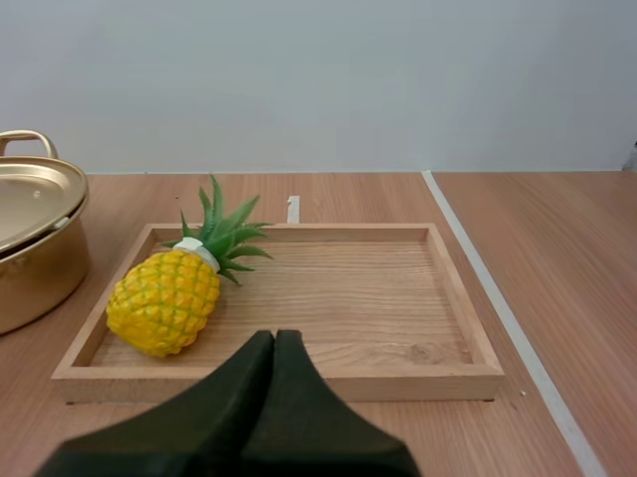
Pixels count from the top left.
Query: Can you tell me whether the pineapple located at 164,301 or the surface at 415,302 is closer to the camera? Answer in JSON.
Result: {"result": "pineapple located at 164,301"}
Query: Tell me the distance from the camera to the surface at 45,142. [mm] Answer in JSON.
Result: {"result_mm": 343}
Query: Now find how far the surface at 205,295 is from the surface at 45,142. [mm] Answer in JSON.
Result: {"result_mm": 237}
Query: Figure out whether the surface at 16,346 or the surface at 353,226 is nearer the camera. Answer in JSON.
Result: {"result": "surface at 16,346"}
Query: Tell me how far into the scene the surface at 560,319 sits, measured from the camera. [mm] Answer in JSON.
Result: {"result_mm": 290}
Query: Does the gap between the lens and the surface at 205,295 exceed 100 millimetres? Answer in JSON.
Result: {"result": true}
